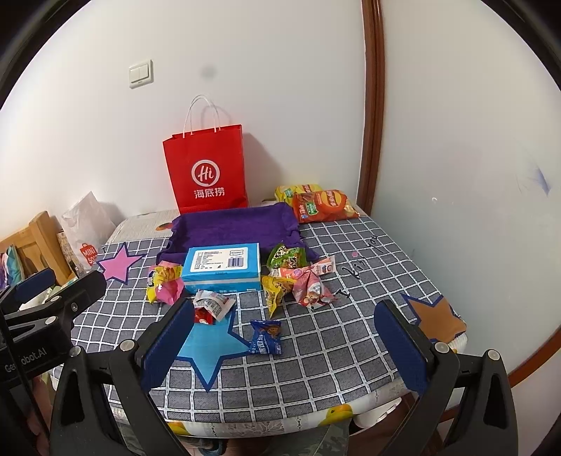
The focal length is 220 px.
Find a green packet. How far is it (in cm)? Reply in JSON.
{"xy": [283, 257], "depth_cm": 43.5}
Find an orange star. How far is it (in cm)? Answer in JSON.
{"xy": [439, 323], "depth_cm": 31.7}
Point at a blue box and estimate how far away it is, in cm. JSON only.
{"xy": [217, 268], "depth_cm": 39.3}
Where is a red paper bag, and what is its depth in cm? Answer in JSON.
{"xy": [205, 160], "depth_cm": 55.4}
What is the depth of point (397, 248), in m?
0.522
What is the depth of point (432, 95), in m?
0.392
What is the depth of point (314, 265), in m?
0.441
